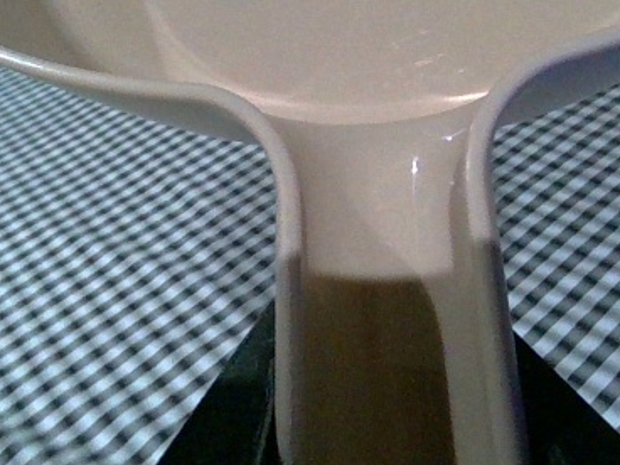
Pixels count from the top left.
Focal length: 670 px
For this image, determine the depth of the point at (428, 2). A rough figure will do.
16 centimetres
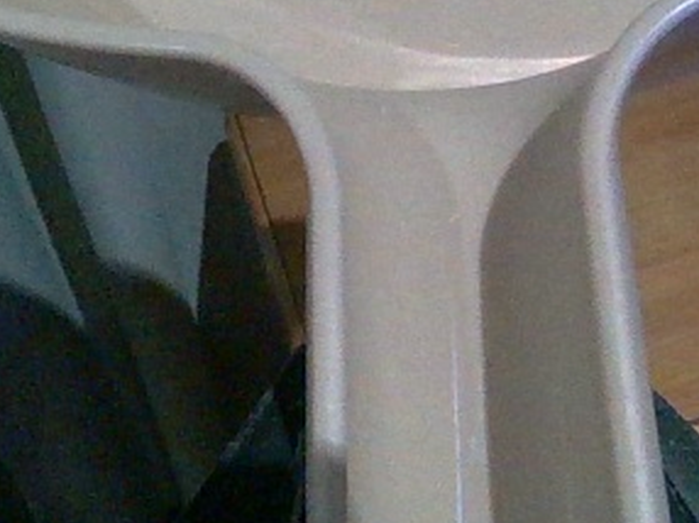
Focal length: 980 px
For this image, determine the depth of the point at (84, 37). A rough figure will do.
10 centimetres
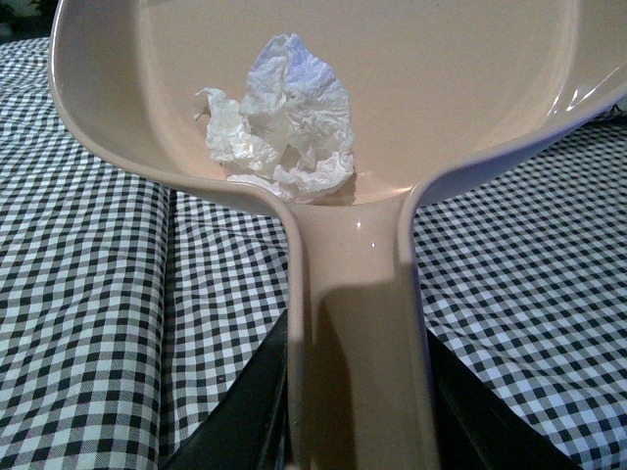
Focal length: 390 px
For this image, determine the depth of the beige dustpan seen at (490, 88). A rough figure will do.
17 centimetres
